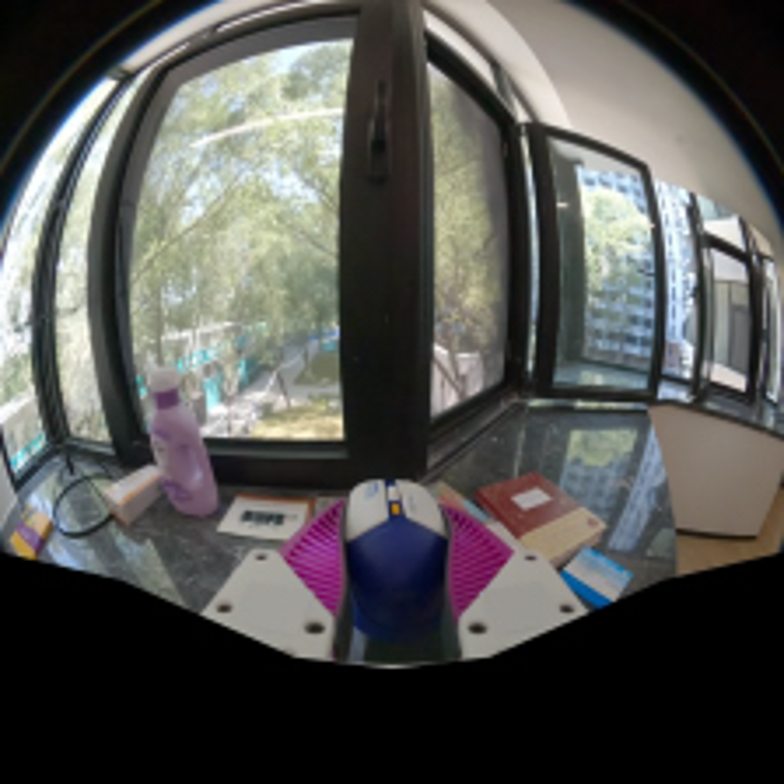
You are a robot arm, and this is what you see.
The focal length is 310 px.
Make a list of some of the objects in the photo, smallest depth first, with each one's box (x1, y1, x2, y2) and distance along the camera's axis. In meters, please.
blue and white box: [560, 550, 634, 606]; 0.288 m
purple plastic bottle: [147, 368, 217, 518]; 0.408 m
white card: [217, 494, 312, 539]; 0.470 m
red book: [476, 472, 581, 539]; 0.471 m
white card: [511, 486, 550, 511]; 0.479 m

